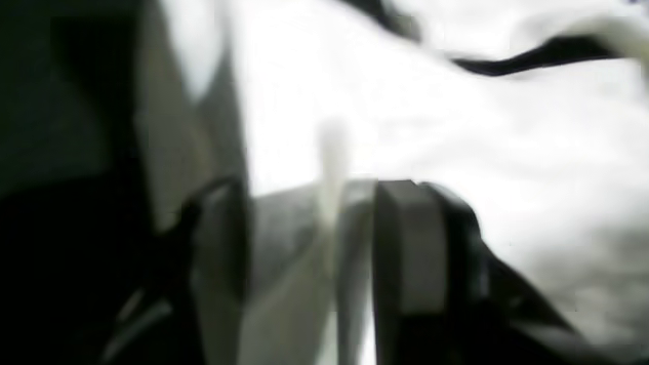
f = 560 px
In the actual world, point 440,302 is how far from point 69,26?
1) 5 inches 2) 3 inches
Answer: 1
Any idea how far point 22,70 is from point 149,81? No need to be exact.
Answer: 1 inch
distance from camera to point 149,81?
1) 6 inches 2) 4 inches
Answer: 1
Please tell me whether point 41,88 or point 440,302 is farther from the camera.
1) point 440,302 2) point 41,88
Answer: 2
